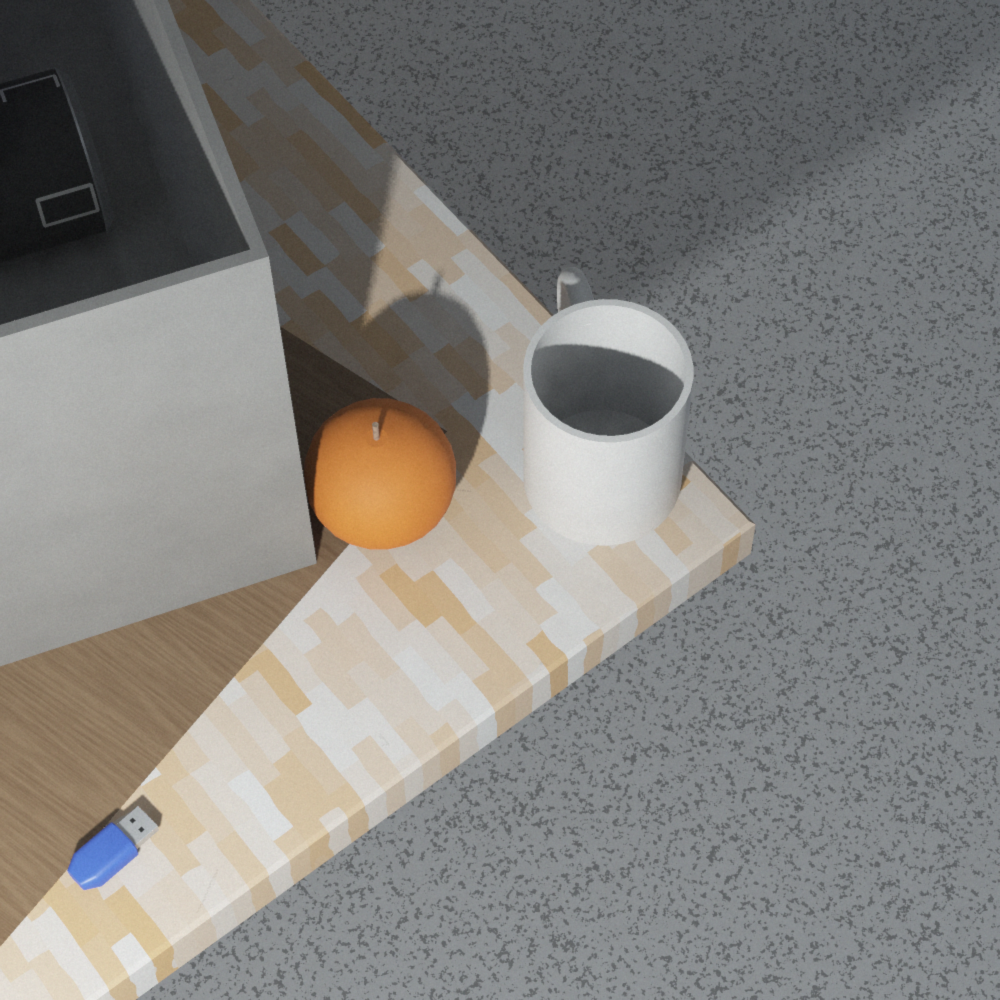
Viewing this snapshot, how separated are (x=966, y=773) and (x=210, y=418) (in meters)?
1.146

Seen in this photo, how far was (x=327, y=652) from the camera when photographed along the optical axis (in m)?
0.991

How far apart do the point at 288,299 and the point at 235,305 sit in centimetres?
24.2

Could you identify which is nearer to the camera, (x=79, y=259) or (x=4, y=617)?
(x=4, y=617)

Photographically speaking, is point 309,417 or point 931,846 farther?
point 931,846

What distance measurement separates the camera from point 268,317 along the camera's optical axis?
0.850m

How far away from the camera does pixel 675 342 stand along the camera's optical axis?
0.967 meters

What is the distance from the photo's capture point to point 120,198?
3.614 ft

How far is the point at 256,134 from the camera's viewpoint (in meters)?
1.123

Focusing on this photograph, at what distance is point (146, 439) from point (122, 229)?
23.2 centimetres

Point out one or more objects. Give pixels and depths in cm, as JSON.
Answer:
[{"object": "mug", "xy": [604, 394], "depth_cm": 103.2}]

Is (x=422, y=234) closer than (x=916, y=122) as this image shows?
Yes

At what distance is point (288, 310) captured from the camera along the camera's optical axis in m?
1.074

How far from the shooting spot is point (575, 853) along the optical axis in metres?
1.875

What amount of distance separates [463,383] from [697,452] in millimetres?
1014

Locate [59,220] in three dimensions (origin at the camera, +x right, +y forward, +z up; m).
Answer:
(-0.190, 1.045, 0.120)

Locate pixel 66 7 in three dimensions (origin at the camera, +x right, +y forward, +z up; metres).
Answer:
(-0.207, 1.158, 0.235)

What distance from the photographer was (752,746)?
1.918 m
